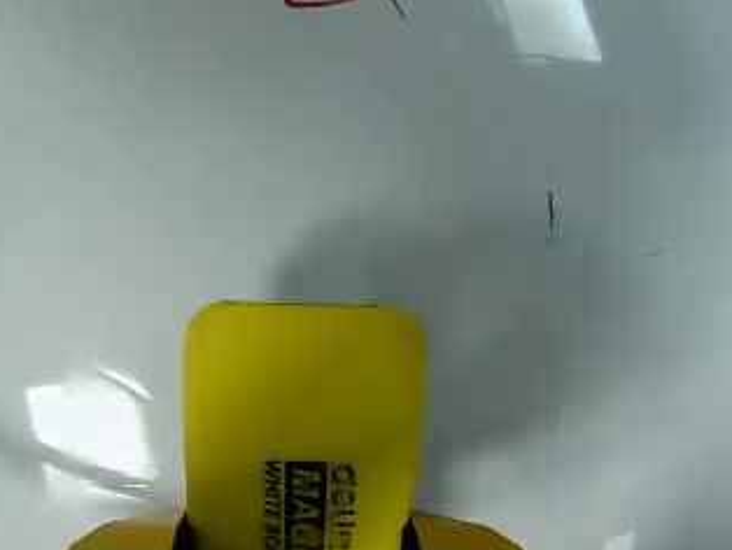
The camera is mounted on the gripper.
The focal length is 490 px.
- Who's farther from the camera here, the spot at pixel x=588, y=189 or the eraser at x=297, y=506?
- Probably the spot at pixel x=588, y=189.
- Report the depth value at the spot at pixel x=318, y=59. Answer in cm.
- It's 15.2 centimetres away.
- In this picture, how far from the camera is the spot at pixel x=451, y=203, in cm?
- Roughly 15.7 centimetres from the viewpoint.
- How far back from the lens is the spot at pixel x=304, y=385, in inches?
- I'd estimate 3.4 inches.
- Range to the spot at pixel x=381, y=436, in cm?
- It's about 8.8 centimetres away.
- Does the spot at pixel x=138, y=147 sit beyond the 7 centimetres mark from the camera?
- Yes.
